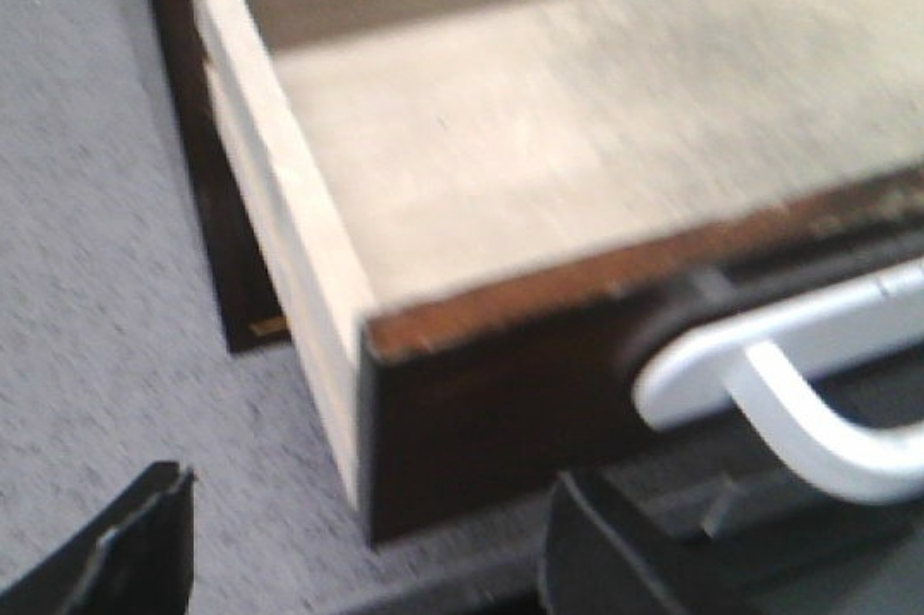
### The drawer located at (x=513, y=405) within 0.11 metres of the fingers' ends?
yes

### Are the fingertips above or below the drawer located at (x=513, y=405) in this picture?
below

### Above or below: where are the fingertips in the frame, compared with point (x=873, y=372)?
below

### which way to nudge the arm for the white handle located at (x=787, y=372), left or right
right

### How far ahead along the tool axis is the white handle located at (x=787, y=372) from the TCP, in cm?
5 centimetres

